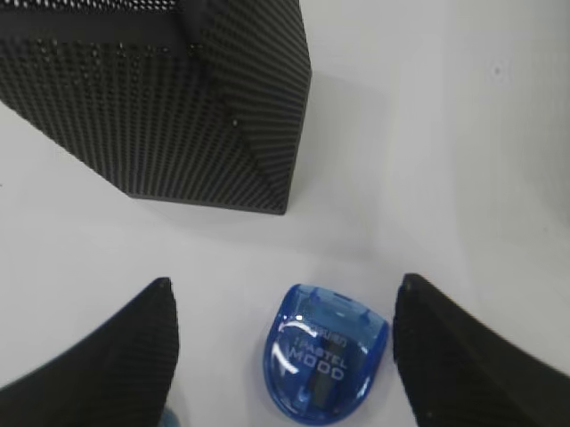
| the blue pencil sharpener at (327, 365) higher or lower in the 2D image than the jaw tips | lower |
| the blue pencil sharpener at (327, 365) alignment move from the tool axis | 1 centimeter right, then 3 centimeters down |
